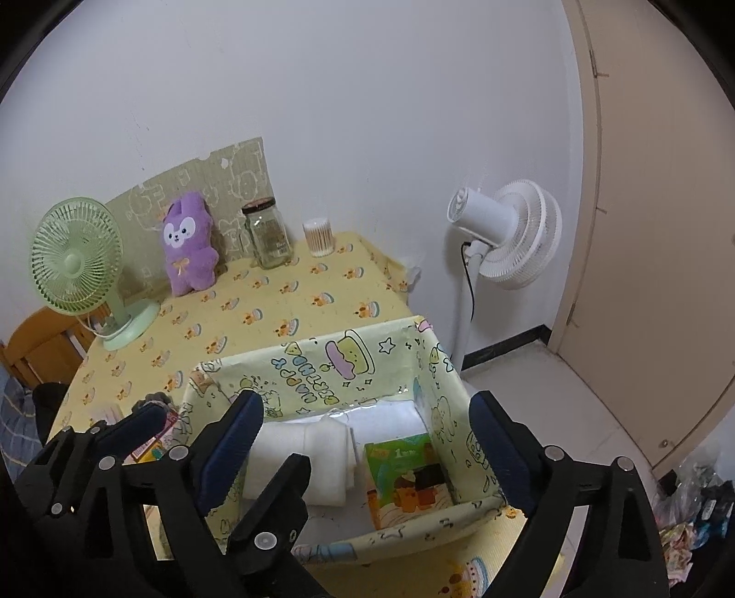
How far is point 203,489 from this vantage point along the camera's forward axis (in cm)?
6.1

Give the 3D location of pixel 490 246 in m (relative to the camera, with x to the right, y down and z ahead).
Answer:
(0.306, -0.172, 0.630)

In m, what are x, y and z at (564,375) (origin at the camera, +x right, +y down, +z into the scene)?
(0.917, 0.268, 1.052)

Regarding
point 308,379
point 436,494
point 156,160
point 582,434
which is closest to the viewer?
point 436,494

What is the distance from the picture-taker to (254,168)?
0.545m

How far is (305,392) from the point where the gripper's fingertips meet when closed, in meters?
0.113

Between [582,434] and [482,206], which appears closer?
[482,206]

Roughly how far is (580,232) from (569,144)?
1.121ft

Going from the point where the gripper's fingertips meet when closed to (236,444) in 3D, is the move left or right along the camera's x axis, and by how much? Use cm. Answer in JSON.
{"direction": "left", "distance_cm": 4.6}

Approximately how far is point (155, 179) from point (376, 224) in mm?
579

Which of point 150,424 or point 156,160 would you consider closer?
point 150,424

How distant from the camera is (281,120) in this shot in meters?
0.499

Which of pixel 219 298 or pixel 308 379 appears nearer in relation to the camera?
pixel 308 379

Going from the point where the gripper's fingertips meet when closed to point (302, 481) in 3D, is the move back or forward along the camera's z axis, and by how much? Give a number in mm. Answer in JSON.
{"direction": "back", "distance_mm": 30}

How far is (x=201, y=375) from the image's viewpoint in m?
0.199

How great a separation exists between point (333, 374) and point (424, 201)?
622 millimetres

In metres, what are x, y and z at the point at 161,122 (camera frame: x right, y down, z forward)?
(-0.464, -0.442, 0.398)

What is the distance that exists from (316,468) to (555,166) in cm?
107.4

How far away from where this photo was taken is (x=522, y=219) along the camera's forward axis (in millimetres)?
554

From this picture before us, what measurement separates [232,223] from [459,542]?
710 millimetres

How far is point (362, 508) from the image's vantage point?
18.1 cm

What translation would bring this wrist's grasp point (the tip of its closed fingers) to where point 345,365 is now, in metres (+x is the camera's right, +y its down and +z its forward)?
(-0.017, 0.002, 0.091)

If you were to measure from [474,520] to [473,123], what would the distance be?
2.716ft

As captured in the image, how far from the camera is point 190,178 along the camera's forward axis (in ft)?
1.659

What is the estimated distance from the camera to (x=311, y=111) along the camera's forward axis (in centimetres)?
50.5

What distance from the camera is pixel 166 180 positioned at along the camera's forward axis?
48.4 centimetres

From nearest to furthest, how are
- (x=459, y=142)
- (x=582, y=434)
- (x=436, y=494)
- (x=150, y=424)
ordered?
(x=150, y=424), (x=436, y=494), (x=459, y=142), (x=582, y=434)
